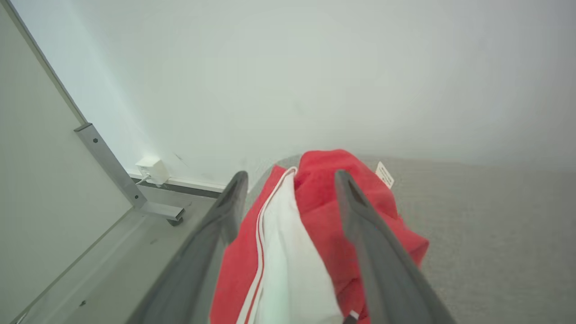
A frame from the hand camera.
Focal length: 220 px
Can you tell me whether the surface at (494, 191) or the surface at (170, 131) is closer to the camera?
The surface at (494, 191) is closer to the camera.

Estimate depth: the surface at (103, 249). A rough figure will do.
698 millimetres, roughly.

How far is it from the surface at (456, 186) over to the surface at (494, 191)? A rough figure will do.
roughly 45 millimetres

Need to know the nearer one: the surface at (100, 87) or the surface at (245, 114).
The surface at (245, 114) is closest.

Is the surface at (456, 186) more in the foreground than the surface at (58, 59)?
Yes.

